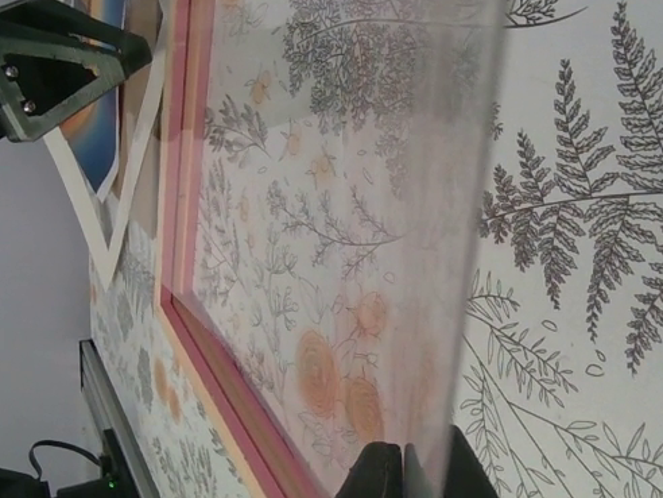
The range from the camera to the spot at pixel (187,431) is 45.0 cm.
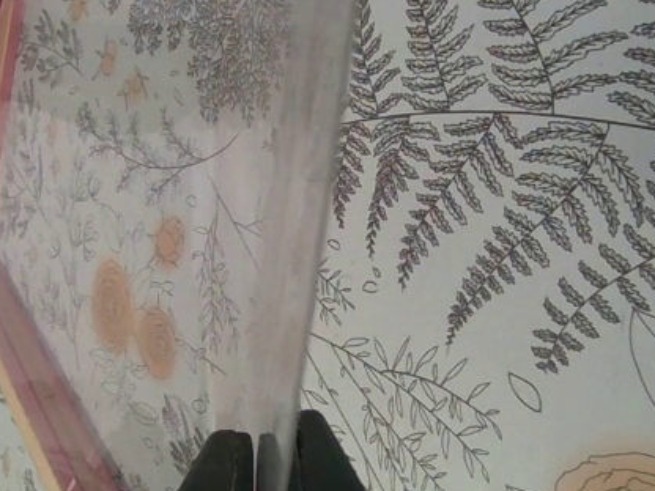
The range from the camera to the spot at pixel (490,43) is 14.9 cm.
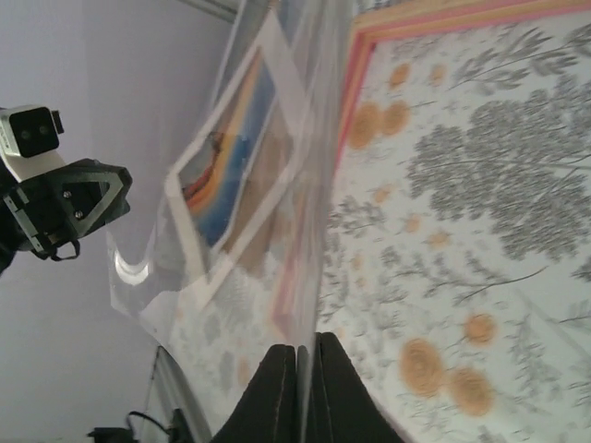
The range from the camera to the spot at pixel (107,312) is 80.7 cm.
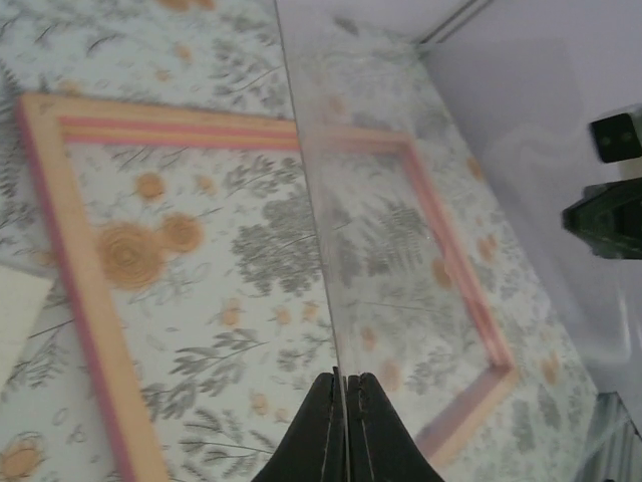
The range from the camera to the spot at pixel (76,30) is 31.9 cm.
